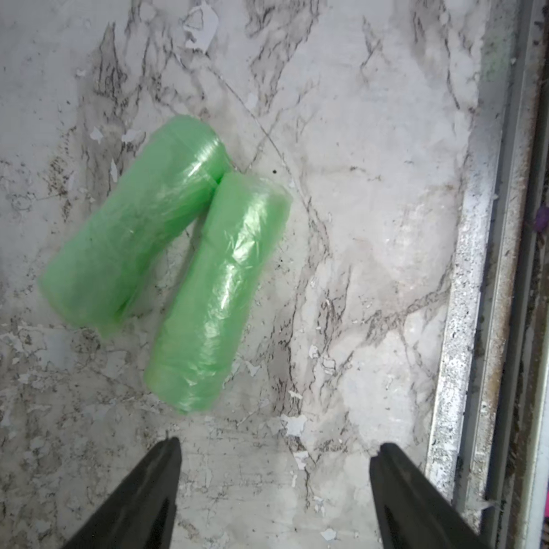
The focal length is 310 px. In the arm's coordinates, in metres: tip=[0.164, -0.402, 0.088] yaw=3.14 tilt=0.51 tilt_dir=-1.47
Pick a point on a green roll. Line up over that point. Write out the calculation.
Green roll: pixel (91, 279)
Going straight down, the gripper lands at: (279, 381)
Offset right in the image ≈ -0.088 m
Offset up in the image ≈ 0.053 m
Image right, in the arm's axes = (cos(yaw), sin(yaw)) = (cos(3.14), sin(3.14)) = (-1.000, 0.002)
Image up, in the arm's axes = (-sin(yaw), cos(yaw)) = (-0.002, -1.000)
Move = offset right × image right + offset up × image up = -0.088 × (-1.000, 0.002) + 0.053 × (-0.002, -1.000) = (0.088, -0.053) m
New position = tip + move = (0.164, -0.402) + (0.088, -0.053) = (0.252, -0.455) m
Distance to move = √(0.088² + (-0.053)²) = 0.103 m
Lined up already (within 0.02 m)? 0.103 ≥ 0.02, so no
